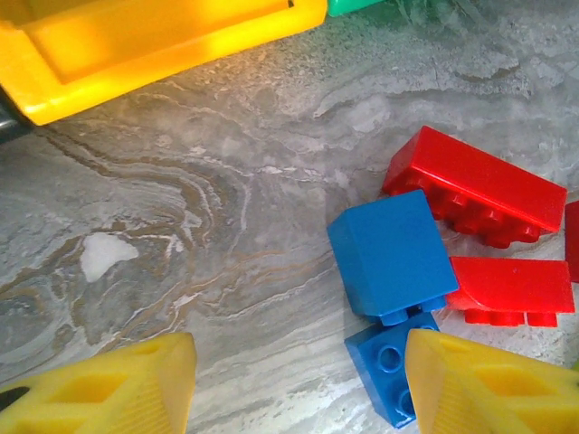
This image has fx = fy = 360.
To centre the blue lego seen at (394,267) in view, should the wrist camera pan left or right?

right

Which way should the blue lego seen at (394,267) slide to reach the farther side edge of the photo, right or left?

left

